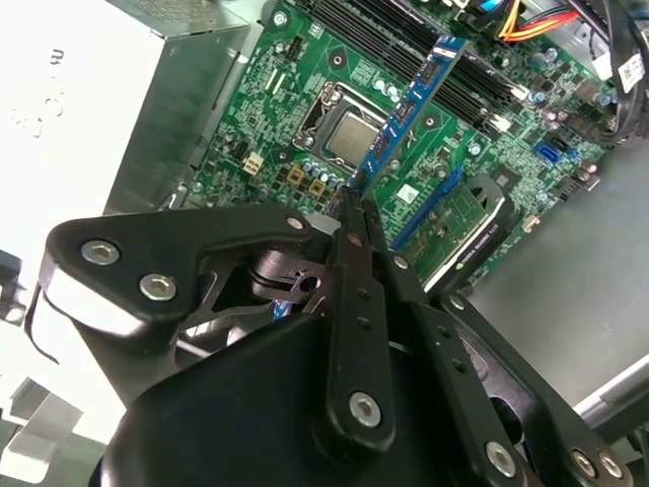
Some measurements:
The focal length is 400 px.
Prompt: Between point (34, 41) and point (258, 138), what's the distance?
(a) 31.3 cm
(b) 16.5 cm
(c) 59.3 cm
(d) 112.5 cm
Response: (b)

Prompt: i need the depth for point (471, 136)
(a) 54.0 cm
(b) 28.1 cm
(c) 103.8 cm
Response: (b)

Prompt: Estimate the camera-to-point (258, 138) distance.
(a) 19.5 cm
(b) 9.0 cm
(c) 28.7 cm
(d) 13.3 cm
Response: (c)

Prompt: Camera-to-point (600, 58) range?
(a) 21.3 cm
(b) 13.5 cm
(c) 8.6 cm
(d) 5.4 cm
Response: (a)

